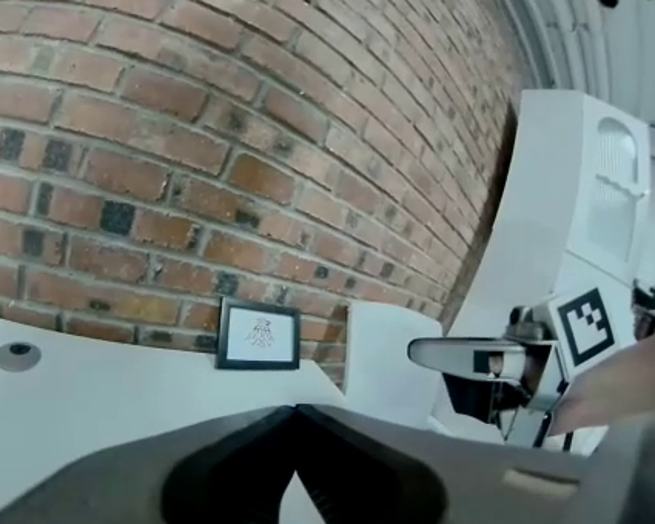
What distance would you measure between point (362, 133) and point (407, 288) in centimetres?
42.0

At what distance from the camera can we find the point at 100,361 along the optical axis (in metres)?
0.191

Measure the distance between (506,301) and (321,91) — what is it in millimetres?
767

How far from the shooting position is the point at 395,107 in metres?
0.451

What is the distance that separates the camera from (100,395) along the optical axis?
5.94 inches

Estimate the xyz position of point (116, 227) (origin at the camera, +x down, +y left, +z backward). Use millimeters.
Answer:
(-55, 270, -232)

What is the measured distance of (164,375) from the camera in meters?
0.232

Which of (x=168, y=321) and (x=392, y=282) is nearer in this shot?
(x=168, y=321)

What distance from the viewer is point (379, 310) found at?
1.787 feet

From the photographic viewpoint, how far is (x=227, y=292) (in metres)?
0.349

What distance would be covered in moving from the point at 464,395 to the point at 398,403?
467mm

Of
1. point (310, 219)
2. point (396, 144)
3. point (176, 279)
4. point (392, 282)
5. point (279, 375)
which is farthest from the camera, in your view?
point (392, 282)

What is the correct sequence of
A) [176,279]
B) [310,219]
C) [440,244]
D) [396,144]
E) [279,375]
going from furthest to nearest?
1. [440,244]
2. [396,144]
3. [310,219]
4. [279,375]
5. [176,279]

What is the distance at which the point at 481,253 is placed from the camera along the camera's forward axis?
870 millimetres

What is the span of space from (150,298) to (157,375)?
115 mm

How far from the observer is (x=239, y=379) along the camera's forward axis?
0.297 meters

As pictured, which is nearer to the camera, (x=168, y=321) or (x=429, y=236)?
(x=168, y=321)

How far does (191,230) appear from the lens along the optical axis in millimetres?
296

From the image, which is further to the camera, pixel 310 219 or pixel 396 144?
pixel 396 144

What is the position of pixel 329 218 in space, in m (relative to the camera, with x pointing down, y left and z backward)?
(-0.080, -0.003, -0.428)

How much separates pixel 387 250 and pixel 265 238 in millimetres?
302

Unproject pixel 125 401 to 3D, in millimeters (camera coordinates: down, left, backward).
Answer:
(144, 212, -164)

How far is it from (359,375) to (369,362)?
0.039m
